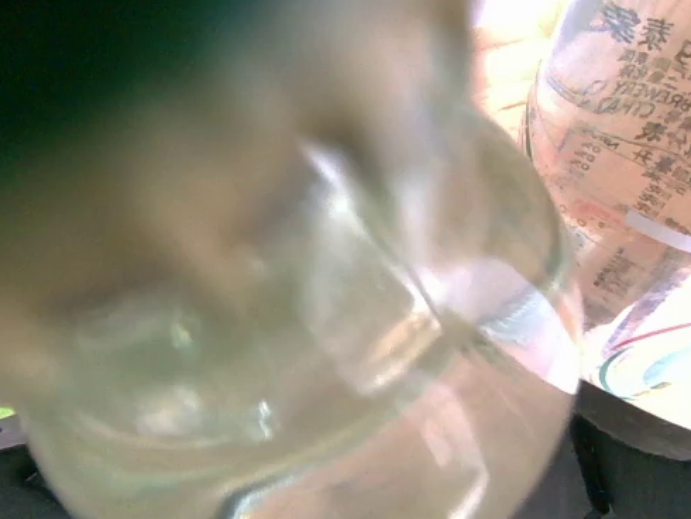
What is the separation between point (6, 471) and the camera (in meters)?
0.058

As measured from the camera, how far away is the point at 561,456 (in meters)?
0.076

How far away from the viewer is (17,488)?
0.060m

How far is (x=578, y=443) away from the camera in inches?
2.92
